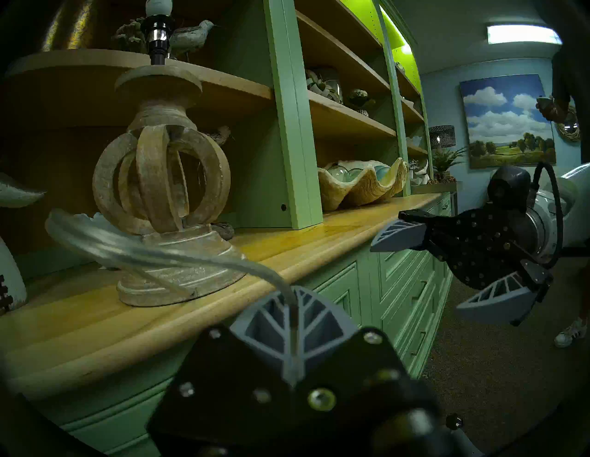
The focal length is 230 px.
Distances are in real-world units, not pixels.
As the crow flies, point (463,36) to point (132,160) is 3.39 m.
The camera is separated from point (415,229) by 0.22 m.
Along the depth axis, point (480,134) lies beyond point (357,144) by 1.29 m.
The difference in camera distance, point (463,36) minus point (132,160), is 1.64 m.
